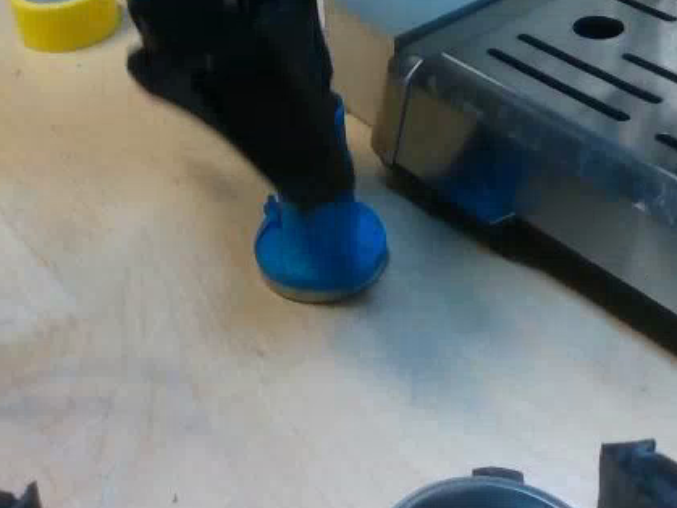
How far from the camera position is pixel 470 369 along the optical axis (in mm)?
337

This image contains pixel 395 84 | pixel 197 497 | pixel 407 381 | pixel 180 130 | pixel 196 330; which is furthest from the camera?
pixel 180 130

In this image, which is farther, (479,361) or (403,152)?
(403,152)

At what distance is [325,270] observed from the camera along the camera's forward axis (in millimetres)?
359

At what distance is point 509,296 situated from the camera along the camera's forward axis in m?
0.363

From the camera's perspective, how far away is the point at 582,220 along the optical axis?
333mm

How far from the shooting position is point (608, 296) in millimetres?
360

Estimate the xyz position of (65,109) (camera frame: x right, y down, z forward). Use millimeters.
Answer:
(-135, -71, 490)

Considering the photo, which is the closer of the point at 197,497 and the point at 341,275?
the point at 197,497

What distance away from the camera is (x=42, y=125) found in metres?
0.480

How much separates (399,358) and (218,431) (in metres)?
0.068

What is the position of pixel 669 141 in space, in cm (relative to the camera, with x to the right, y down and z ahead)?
(10.8, -3.6, 33.5)

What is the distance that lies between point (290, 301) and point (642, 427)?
0.435 ft

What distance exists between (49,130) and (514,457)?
285 millimetres

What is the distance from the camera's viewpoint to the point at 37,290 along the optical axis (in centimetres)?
38.6

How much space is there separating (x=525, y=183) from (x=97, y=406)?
167 mm

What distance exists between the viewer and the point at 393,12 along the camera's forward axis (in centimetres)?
42.7
